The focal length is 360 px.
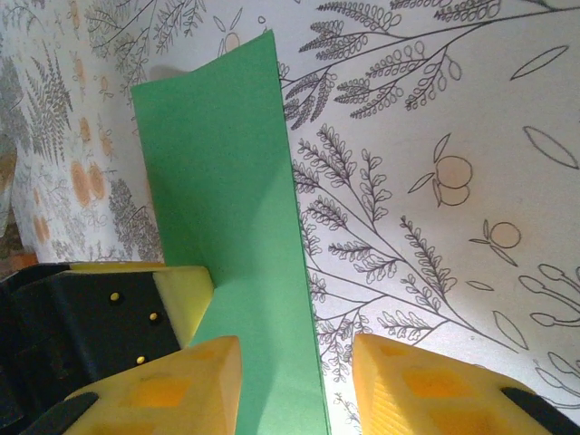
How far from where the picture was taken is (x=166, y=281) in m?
0.15

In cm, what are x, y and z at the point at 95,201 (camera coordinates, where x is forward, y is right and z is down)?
(28.6, -16.0, -1.3)

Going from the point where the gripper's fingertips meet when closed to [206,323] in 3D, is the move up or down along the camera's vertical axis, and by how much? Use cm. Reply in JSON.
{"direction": "down", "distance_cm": 2.6}

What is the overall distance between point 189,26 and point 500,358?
0.17m

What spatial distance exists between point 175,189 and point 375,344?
148 mm

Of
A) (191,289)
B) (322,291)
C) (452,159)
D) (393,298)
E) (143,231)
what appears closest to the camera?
(452,159)

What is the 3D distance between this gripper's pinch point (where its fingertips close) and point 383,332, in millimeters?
41

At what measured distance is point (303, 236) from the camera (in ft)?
0.45

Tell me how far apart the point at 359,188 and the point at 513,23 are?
57mm

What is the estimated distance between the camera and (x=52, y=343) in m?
0.13

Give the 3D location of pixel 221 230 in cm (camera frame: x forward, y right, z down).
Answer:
(17.3, -3.5, 0.7)

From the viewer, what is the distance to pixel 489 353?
0.10 meters

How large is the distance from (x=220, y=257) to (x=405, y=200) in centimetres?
10.5

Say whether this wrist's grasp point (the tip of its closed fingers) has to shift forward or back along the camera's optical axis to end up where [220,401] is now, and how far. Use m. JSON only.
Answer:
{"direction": "back", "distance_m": 0.022}

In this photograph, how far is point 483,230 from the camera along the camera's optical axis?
9.2 cm

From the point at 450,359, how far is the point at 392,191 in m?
0.05

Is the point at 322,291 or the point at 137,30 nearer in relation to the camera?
the point at 322,291

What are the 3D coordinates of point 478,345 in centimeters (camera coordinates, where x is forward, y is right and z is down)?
(9.9, 5.3, 3.6)

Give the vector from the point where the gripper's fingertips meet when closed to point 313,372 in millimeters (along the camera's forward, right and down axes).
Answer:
(56, 7, 30)

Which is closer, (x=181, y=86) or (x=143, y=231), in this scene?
(x=181, y=86)

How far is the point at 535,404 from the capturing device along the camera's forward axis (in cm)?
5.8

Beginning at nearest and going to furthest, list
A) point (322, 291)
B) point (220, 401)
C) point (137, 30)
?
point (220, 401), point (322, 291), point (137, 30)

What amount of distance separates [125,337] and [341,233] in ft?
0.30

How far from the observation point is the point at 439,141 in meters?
0.10

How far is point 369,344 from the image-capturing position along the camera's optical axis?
8.1cm

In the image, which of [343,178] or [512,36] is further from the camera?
[343,178]

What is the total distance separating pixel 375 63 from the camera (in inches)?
4.02
